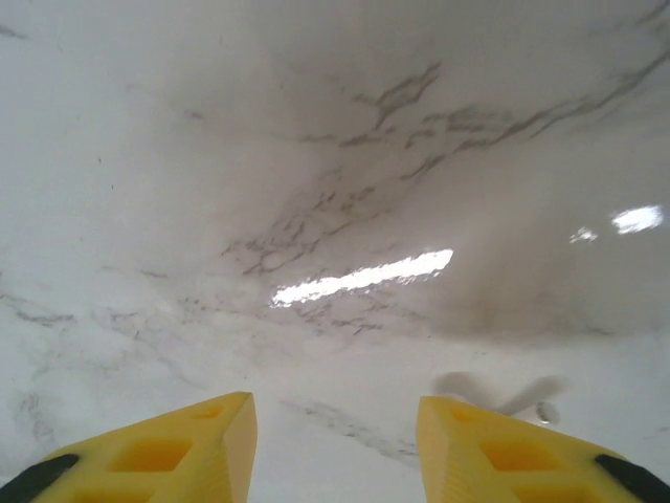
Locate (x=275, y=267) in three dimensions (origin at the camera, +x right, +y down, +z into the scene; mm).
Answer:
(-17, 4, 112)

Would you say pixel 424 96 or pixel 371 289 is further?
pixel 371 289

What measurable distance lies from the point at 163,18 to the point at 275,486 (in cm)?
16.9

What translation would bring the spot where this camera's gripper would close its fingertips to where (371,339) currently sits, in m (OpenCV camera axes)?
(0.009, -0.011, 0.021)

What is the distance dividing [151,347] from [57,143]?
74mm

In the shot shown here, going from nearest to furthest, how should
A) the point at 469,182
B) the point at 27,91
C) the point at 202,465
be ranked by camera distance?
the point at 202,465
the point at 469,182
the point at 27,91

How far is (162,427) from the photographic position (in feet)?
0.239

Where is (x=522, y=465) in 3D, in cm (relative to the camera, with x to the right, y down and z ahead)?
(3.3, 3.7, 7.1)

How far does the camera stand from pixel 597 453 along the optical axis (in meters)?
0.064

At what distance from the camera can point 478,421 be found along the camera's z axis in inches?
2.96

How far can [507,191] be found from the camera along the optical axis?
85 mm

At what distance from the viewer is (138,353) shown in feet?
0.492

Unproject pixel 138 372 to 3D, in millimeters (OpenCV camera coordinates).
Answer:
(-76, 47, 156)

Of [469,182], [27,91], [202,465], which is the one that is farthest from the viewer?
[27,91]

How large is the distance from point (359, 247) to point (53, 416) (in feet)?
0.620

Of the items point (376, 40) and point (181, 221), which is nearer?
point (376, 40)

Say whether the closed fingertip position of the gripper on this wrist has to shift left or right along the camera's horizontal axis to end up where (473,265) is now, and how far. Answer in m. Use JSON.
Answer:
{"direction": "right", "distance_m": 0.031}

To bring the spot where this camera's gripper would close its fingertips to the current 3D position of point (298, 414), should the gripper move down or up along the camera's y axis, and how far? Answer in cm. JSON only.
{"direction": "down", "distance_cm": 2.1}

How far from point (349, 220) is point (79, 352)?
0.432 ft

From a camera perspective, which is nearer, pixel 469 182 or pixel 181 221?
pixel 469 182

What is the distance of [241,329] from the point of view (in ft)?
0.421

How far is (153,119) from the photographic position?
100 mm

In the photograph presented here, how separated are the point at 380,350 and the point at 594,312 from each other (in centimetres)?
5.4

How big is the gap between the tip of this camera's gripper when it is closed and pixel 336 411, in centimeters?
4.4

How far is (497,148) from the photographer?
8.1 cm

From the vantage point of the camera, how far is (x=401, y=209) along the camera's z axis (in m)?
0.094
